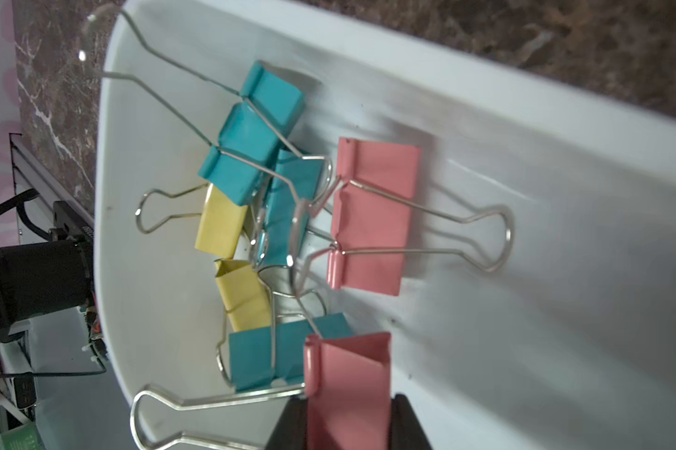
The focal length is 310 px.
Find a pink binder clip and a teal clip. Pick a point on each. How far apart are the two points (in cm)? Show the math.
Pink binder clip: pixel (377, 169), depth ≈ 10.7 cm
Teal clip: pixel (253, 373), depth ≈ 12.6 cm
Difference across the image ≈ 8.7 cm
Depth difference = 12.6 − 10.7 = 1.9 cm
Straight-line distance = √(difference across the image² + depth difference²) = √(8.7² + 1.9²) = 8.9 cm
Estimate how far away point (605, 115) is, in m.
0.038
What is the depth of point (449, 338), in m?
0.119
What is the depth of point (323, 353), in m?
0.080
